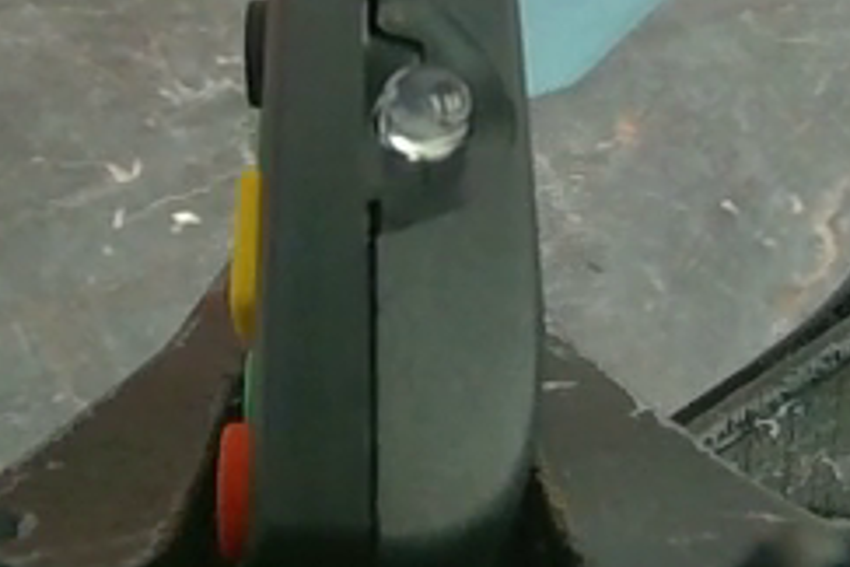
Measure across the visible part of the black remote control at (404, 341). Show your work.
Real span: about 1.4 cm
Endpoints: (256, 340), (539, 343)
Apparent span = sqrt((539 - 256)^2 + (343 - 340)^2) = 283 px
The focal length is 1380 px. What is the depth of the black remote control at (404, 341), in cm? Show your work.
Distance = focal length * real span / apparent span = 1380 * 1.4 / 283 = 6.8 cm
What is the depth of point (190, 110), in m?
0.471
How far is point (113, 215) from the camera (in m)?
0.427
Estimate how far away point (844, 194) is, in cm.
66.0
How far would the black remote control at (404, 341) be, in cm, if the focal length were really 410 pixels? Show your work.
Distance = focal length * real span / apparent span = 410 * 1.4 / 283 = 2.0 cm
